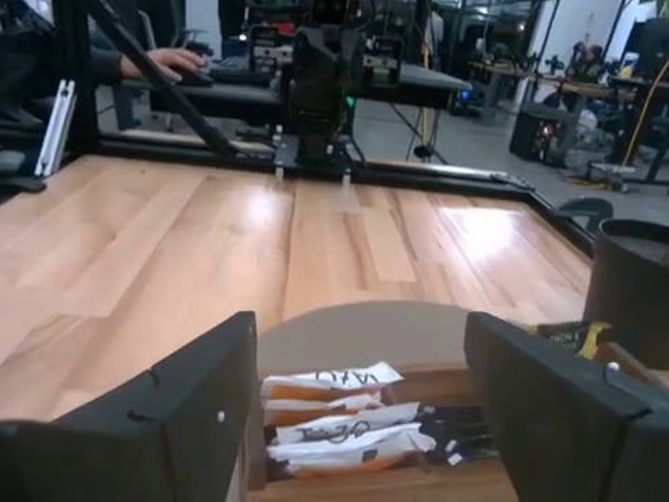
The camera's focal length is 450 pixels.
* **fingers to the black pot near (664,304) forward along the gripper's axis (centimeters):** 22
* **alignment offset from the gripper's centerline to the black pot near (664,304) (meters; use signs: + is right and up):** [+0.26, -0.10]
